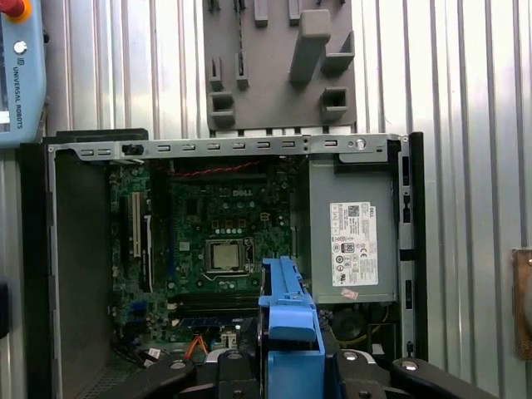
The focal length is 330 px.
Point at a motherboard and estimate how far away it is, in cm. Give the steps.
Location: (194, 233)
Edge pixels: (112, 254), (290, 251)
Apparent span = √((290 − 112)² + (254 − 251)²) = 178 px
Physical span ≈ 24.1 cm
Depth = focal length × physical span ÷ apparent span = 330 × 24.1 ÷ 178 = 44.7 cm
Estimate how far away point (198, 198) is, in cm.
44.3
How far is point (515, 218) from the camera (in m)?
0.463
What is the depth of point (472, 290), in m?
0.463
